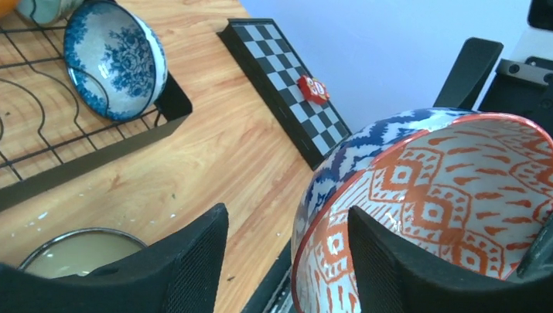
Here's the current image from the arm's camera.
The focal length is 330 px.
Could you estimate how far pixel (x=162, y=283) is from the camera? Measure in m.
Looks like 0.072 m.
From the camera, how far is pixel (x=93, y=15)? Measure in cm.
Somewhere near 35.1 cm.
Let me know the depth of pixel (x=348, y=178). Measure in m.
Close to 0.104 m.
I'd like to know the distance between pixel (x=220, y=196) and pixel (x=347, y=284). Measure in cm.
Somewhere around 31.5 cm.
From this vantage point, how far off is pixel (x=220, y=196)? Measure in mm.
I'd estimate 450 mm.
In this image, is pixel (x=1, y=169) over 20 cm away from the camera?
Yes
